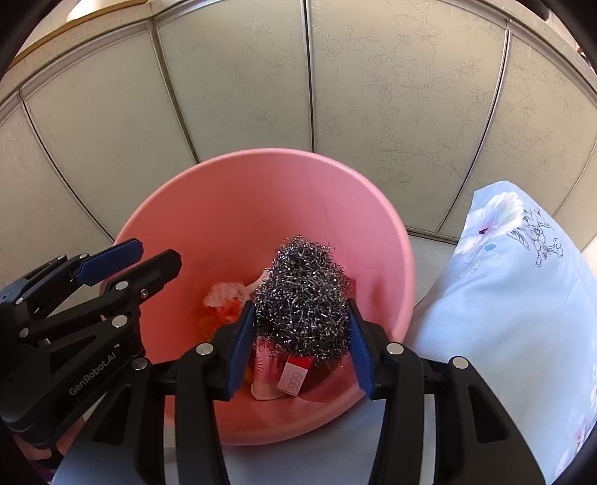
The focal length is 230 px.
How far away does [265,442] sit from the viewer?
74mm

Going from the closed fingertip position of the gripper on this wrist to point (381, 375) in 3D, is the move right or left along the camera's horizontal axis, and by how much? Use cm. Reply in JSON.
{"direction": "right", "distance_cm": 2.7}

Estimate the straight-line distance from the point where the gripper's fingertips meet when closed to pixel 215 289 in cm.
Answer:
15.7

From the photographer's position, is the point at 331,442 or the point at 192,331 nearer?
the point at 331,442

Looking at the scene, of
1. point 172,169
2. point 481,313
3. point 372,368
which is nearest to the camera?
point 372,368

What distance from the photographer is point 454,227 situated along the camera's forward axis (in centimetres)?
58.8

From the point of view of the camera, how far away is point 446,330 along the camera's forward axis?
0.102 meters

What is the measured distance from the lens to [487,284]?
10.9cm

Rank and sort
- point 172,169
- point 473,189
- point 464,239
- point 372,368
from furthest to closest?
point 172,169, point 473,189, point 464,239, point 372,368

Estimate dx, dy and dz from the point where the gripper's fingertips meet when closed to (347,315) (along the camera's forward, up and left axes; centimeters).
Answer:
(-2.8, 0.5, -2.1)

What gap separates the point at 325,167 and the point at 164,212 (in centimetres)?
15.2

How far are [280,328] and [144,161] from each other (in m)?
0.580

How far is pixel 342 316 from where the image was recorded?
3.94 inches

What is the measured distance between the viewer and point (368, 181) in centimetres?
16.2

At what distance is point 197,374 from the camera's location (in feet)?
0.197

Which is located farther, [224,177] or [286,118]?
[286,118]

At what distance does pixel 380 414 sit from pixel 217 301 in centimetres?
20.3

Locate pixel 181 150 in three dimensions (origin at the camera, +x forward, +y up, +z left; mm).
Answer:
(576, 284, 350)

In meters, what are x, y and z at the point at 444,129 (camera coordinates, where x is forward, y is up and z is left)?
(0.377, 0.253, -0.316)

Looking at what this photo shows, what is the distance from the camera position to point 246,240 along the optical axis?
0.271m

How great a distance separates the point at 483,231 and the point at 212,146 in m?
0.671

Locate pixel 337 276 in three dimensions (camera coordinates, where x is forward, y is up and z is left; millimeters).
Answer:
(113, -15, -19)

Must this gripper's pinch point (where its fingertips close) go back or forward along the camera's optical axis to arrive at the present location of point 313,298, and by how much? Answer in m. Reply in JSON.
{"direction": "back", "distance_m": 0.026}

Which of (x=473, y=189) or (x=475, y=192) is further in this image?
(x=473, y=189)

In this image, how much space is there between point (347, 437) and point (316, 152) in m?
0.565

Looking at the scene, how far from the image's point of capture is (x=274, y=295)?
10.9 cm

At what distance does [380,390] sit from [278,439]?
5.4cm
